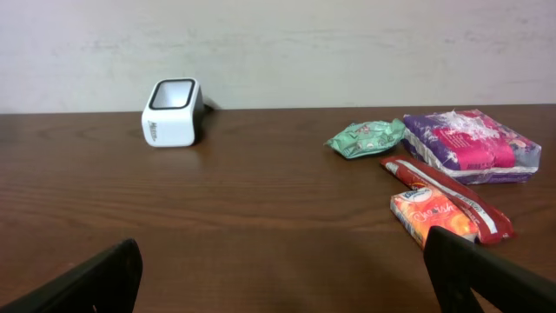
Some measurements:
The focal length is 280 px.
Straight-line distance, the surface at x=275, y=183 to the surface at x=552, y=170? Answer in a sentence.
The surface at x=275, y=183 and the surface at x=552, y=170 sit about 384 mm from each other.

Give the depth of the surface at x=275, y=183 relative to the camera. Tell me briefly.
The surface at x=275, y=183 sits 394 mm from the camera.

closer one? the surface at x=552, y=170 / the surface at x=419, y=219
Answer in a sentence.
Looking at the surface at x=552, y=170 and the surface at x=419, y=219, the camera sits closer to the surface at x=419, y=219.

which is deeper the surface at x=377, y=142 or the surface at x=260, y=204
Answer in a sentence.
Of the surface at x=377, y=142 and the surface at x=260, y=204, the one farther from the camera is the surface at x=377, y=142.

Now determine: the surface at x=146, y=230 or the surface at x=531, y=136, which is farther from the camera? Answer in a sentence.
As for the surface at x=146, y=230 and the surface at x=531, y=136, the farther away is the surface at x=531, y=136.

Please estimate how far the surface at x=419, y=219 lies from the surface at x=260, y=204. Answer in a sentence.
The straight-line distance between the surface at x=419, y=219 and the surface at x=260, y=204 is 183 mm.

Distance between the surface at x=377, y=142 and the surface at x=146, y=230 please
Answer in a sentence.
distance from the surface at x=377, y=142 to the surface at x=146, y=230 is roughly 335 mm

